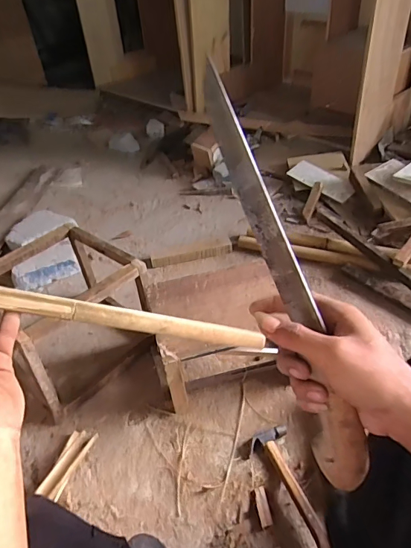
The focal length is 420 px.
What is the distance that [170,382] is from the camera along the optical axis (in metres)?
0.875

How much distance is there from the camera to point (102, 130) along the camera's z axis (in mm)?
2261

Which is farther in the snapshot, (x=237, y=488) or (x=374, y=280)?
(x=374, y=280)

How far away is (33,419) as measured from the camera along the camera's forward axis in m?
0.960

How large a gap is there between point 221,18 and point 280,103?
549mm

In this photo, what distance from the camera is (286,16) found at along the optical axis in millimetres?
2273

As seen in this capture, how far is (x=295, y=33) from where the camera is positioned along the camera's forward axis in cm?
229.8

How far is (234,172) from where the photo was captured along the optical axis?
0.344m

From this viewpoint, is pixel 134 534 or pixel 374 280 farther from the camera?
pixel 374 280

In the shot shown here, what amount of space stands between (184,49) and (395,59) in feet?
3.202

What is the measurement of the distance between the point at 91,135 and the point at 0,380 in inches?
83.49

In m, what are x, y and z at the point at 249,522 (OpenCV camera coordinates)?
(0.083, 0.472, 0.796)

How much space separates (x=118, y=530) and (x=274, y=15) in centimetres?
241.8

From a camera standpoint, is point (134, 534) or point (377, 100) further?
point (377, 100)

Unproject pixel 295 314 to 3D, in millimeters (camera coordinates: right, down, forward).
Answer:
(73, 33, 340)

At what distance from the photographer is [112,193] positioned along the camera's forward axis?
1756 millimetres

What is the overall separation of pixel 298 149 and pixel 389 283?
78.3 cm

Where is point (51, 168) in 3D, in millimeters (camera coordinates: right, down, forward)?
(-694, -473, 1883)

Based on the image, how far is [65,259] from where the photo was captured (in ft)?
4.376

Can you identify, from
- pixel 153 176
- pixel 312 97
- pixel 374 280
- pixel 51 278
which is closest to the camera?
pixel 374 280

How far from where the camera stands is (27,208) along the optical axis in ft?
5.558

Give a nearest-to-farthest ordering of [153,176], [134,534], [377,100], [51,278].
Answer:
[134,534] < [51,278] < [377,100] < [153,176]

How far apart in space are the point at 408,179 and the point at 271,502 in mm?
1087
